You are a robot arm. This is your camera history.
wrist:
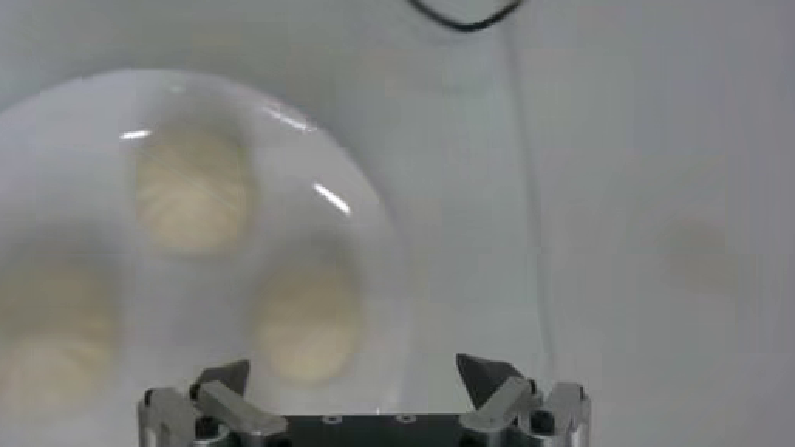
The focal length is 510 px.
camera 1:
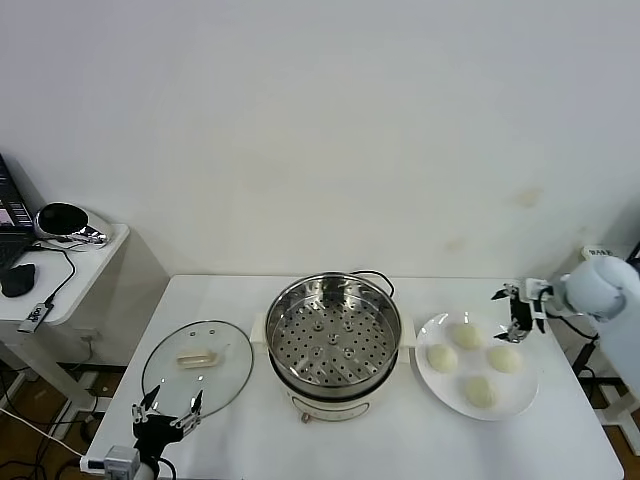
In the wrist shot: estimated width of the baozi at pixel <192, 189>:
7.6 cm.
